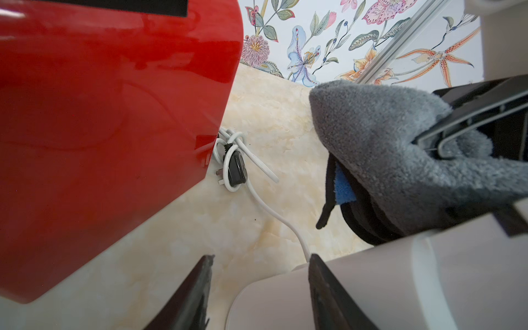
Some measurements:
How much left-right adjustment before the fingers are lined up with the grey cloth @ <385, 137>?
Measured left/right from the fingertips, the grey cloth @ <385, 137> sits 2.4 in to the right.
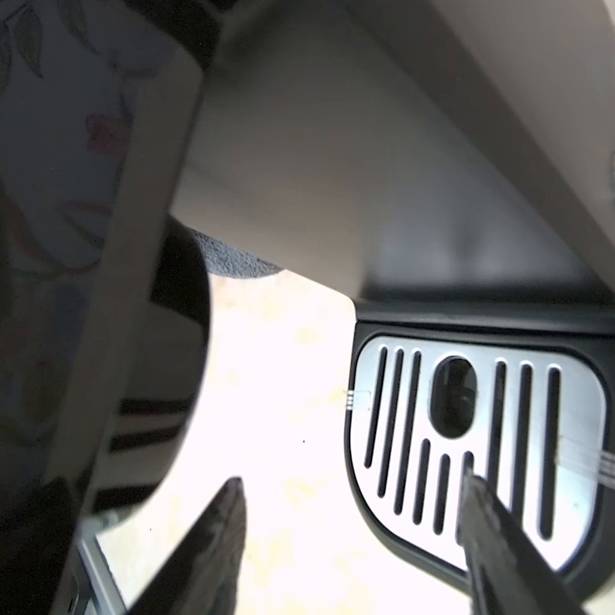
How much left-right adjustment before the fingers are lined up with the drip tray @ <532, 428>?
Measured left/right from the fingertips, the drip tray @ <532, 428> sits 2.3 in to the right.
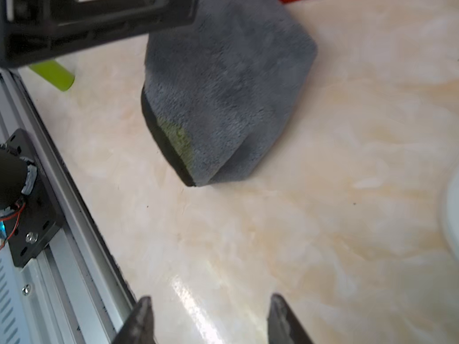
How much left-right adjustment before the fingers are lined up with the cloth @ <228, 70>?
Measured left/right from the fingertips, the cloth @ <228, 70> sits 0.4 in to the right.
